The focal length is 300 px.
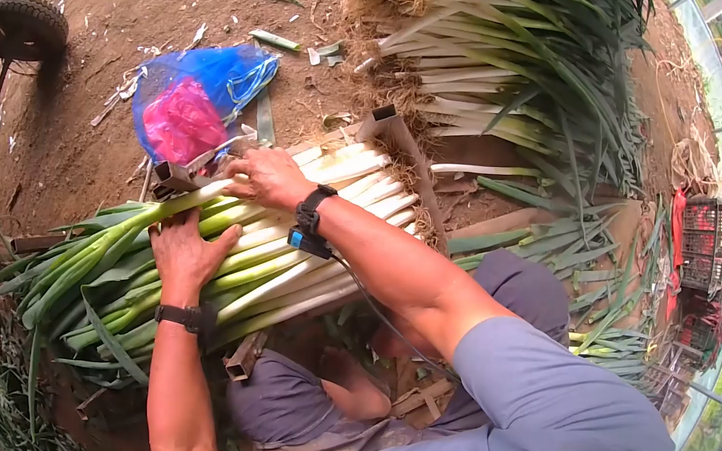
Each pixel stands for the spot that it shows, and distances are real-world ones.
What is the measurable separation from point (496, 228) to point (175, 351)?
75.8 cm

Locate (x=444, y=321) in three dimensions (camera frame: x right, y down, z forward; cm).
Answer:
(8.4, 9.6, 28.2)

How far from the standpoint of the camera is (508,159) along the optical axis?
2.451 feet

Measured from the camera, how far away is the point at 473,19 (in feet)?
1.803

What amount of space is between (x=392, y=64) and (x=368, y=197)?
354 mm

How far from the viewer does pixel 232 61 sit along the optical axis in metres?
0.663

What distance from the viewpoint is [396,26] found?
567mm

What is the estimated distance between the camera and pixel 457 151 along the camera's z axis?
736 millimetres

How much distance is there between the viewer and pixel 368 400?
1.841 feet

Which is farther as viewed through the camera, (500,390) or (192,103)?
(192,103)

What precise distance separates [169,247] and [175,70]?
56.7 cm

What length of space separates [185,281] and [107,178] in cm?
64.4

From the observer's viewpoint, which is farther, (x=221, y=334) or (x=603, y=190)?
(x=603, y=190)

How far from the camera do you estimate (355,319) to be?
29.24 inches

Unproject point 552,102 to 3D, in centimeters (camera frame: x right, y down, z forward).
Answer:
(50.9, -30.7, 61.6)

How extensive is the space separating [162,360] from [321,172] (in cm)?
40.5

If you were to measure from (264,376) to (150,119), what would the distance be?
0.714m

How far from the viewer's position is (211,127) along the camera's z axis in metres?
0.681

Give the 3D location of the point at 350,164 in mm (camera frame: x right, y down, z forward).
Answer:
(-18, -106, 516)

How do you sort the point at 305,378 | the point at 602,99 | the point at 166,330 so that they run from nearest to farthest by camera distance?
the point at 166,330 < the point at 305,378 < the point at 602,99

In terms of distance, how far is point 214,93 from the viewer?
2.168 ft

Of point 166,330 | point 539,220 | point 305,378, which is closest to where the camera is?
point 166,330
